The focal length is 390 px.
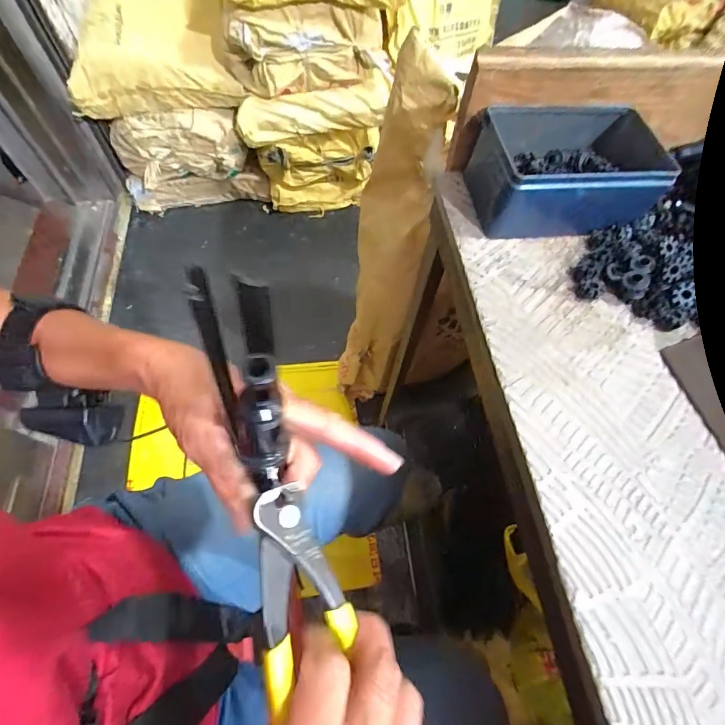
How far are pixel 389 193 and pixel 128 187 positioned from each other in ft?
3.712

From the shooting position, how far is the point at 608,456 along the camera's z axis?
0.265 meters

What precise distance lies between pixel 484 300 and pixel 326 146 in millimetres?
1148

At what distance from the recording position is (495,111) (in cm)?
34.5

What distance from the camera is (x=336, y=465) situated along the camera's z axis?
0.447m

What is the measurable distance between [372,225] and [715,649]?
0.630 metres

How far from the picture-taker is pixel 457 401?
75.8cm

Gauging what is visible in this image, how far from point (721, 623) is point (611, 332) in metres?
0.198

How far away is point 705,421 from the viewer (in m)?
0.282

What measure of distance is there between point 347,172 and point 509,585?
4.375ft

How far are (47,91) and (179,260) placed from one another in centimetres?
57.1

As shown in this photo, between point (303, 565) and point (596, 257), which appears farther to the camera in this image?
point (596, 257)

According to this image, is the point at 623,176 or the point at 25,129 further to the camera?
the point at 25,129

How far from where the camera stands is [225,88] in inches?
42.53

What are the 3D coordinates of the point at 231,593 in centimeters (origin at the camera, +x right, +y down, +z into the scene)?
(-13.6, 24.1, 40.3)

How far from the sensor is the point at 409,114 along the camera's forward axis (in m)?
0.507

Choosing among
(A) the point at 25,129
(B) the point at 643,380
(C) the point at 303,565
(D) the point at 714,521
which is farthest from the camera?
(A) the point at 25,129

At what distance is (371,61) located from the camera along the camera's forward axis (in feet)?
3.463

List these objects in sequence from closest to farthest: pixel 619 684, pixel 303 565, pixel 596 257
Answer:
1. pixel 303 565
2. pixel 619 684
3. pixel 596 257

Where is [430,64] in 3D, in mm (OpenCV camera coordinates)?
(80, -352, 456)

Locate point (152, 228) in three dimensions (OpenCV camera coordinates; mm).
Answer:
(-754, -483, 1390)

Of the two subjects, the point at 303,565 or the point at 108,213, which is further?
the point at 108,213

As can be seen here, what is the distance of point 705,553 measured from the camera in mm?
240
